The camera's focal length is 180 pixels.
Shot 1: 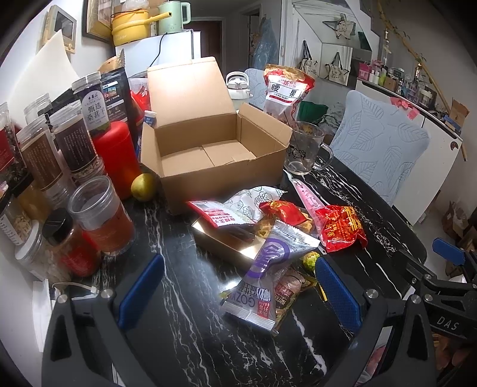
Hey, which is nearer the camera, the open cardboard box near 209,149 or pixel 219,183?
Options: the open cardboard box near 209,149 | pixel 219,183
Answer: pixel 219,183
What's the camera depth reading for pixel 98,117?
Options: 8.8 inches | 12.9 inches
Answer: 8.8 inches
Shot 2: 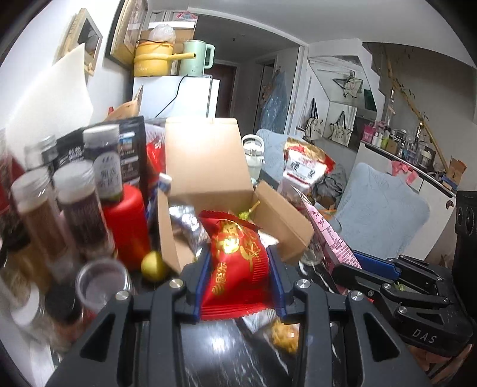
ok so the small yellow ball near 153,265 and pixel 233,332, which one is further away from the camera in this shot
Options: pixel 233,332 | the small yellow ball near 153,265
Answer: the small yellow ball near 153,265
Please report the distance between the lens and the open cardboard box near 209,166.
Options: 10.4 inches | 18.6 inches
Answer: 18.6 inches
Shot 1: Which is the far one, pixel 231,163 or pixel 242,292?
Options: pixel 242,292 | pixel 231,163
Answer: pixel 231,163
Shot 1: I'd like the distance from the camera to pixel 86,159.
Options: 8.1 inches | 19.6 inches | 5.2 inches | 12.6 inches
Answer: 8.1 inches
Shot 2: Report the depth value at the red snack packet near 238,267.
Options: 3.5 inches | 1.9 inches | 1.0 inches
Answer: 3.5 inches
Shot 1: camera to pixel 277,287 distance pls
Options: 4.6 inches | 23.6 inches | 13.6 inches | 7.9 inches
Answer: 7.9 inches
